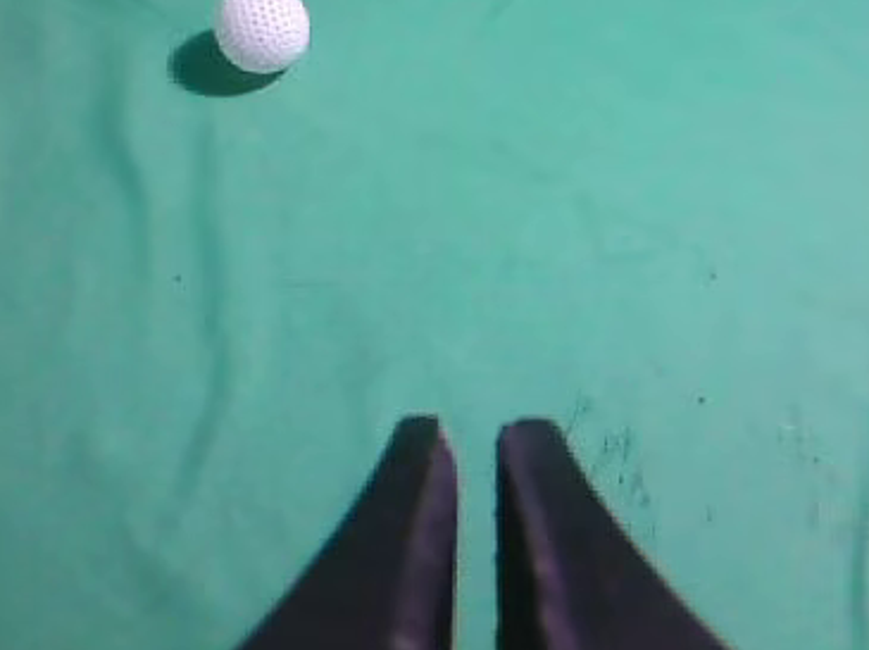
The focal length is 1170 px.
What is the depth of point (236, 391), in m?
0.432
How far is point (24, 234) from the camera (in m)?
0.475
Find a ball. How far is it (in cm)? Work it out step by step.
Position in the image: (263, 29)
Edges: (215, 26), (308, 26)
Size in pixels = 308 − 215 = 93 px
Real size ≈ 3.9 cm
Distance = focal length × real size ÷ size in pixels = 1170 × 3.9 ÷ 93 = 49.1 cm
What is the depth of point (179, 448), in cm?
42.0
